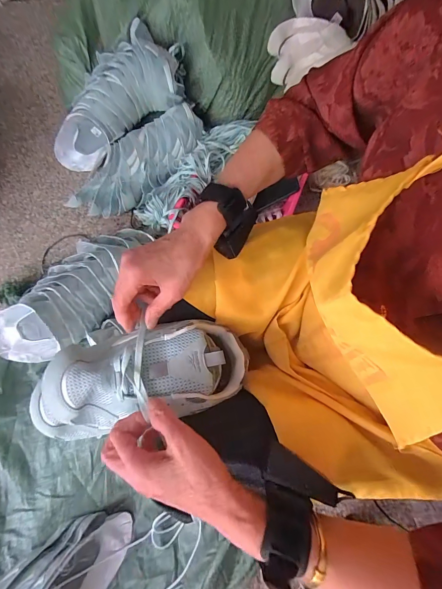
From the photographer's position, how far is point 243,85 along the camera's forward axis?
786 mm

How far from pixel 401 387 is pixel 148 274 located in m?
0.26

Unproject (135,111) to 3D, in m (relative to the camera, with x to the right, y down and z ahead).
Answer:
(-0.245, -0.517, 0.785)

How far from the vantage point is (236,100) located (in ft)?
2.64

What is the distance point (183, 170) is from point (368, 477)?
0.78m

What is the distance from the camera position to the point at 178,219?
0.78 metres

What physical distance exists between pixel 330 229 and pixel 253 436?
243mm

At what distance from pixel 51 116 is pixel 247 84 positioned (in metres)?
0.66

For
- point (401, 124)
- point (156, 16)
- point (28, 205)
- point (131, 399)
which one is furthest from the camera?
point (28, 205)

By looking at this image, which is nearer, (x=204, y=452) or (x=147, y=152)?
(x=204, y=452)

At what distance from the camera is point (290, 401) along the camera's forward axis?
37.9 centimetres

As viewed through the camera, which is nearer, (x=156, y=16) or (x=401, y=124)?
(x=401, y=124)

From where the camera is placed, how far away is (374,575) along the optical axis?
0.24 metres

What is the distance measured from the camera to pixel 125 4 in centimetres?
71.0

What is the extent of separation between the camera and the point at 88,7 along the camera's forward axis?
0.68m

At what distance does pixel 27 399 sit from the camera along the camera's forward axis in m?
0.73

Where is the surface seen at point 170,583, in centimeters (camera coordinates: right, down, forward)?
(-11.7, 62.0, 67.3)

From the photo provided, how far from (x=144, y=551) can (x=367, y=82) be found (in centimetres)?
93.3

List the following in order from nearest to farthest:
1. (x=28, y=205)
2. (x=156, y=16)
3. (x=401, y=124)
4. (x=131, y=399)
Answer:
1. (x=401, y=124)
2. (x=131, y=399)
3. (x=156, y=16)
4. (x=28, y=205)

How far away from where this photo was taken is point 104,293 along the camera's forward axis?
71.8 centimetres

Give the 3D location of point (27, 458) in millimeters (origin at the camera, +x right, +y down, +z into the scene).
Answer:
(-479, 396, 719)

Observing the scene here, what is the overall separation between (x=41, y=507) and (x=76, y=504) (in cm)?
8.1

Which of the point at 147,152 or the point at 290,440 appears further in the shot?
the point at 147,152
